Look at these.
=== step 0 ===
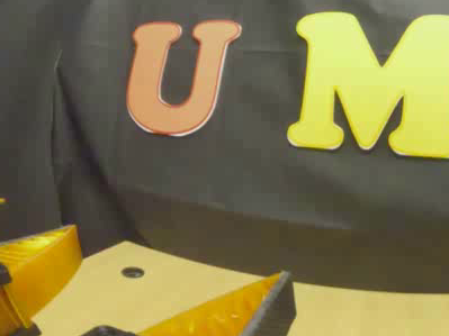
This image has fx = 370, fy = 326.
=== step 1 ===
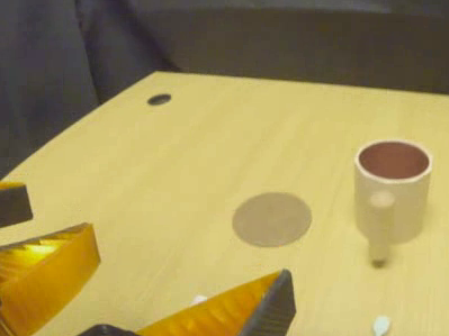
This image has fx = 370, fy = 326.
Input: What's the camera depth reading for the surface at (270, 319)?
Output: 0.125 meters
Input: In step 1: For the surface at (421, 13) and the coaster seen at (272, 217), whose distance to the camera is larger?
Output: The surface at (421, 13)
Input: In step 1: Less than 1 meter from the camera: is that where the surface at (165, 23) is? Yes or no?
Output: Yes
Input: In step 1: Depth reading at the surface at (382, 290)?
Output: 0.289 meters
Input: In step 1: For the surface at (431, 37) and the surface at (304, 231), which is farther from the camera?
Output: The surface at (431, 37)
